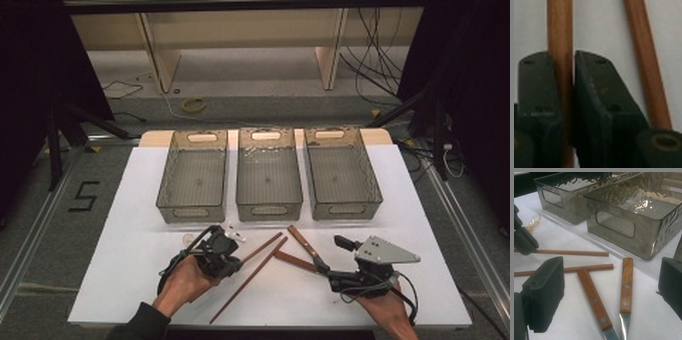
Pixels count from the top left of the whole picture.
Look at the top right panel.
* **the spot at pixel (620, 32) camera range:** 0.137 m.
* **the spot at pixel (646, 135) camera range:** 0.074 m.
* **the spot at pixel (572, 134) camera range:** 0.093 m.
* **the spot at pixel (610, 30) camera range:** 0.136 m.
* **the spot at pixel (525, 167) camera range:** 0.061 m.
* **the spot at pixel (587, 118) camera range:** 0.084 m.
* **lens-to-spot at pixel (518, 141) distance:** 0.068 m.
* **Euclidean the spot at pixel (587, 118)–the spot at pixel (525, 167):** 0.025 m.
